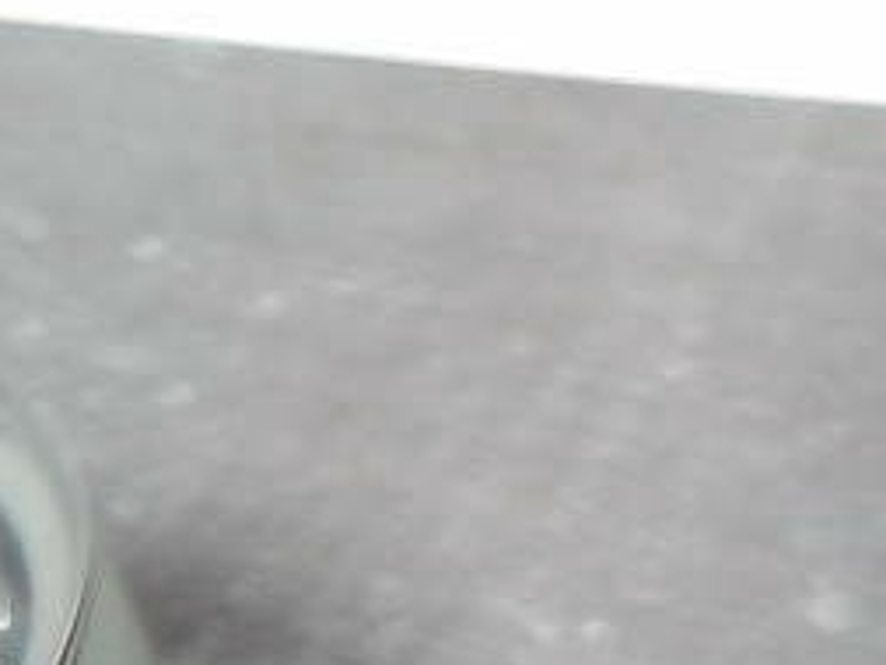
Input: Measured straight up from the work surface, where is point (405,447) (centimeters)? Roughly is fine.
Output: 0 centimetres.
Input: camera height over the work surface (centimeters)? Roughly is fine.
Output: 37 centimetres.
